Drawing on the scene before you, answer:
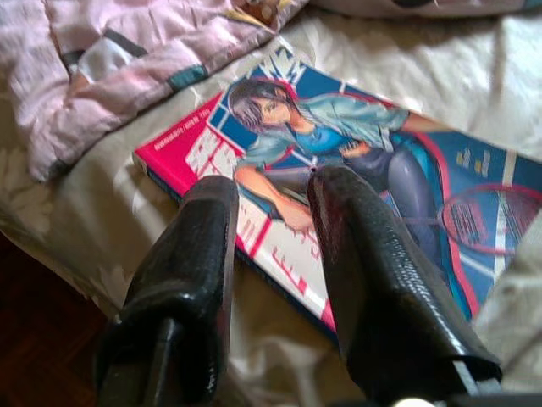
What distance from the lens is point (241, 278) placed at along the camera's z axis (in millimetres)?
183

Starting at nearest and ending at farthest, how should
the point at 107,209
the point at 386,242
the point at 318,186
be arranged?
the point at 386,242
the point at 318,186
the point at 107,209

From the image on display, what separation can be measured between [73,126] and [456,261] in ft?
0.818

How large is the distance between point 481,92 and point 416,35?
3.34 inches

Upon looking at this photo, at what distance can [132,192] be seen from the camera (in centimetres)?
21.7

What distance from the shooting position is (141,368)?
0.062 m

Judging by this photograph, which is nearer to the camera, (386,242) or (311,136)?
(386,242)

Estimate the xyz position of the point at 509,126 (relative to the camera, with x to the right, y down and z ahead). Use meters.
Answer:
(0.167, -0.051, 0.233)

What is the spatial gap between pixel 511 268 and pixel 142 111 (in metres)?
0.252

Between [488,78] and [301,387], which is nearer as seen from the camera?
[301,387]

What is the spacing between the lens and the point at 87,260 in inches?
9.27

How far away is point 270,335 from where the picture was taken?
167 millimetres

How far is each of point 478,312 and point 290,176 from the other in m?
0.116

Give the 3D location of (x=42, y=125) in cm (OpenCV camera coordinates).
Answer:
(-15.8, -5.3, 24.0)

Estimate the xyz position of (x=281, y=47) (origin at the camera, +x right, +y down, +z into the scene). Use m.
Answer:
(0.012, -0.126, 0.280)

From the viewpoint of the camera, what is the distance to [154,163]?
217 mm

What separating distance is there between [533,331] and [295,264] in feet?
0.369

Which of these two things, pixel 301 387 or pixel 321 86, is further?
pixel 321 86

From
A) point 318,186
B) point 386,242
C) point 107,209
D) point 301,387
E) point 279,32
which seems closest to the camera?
point 386,242

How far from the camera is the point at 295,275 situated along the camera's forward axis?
167 mm

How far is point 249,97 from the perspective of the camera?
0.249m

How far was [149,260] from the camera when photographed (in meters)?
0.068

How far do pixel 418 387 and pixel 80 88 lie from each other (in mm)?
282
